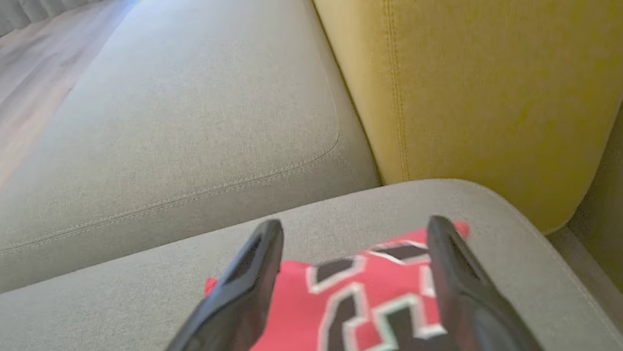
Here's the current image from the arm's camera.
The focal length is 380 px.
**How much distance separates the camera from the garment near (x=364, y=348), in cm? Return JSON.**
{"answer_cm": 20.1}

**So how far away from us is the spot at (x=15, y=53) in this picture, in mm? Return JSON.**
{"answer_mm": 2695}

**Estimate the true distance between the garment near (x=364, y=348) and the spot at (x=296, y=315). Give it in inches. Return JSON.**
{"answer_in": 2.1}

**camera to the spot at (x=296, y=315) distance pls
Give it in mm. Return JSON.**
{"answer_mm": 239}

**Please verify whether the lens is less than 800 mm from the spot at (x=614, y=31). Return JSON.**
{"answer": true}

